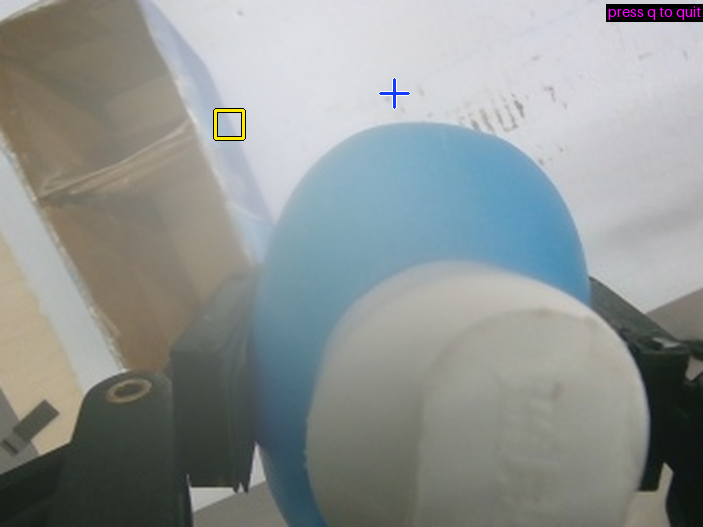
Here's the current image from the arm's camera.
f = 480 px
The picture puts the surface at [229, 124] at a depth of 0.417 metres.
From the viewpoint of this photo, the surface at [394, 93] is 0.438 metres away.
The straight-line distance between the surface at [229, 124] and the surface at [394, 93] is 0.151 metres.
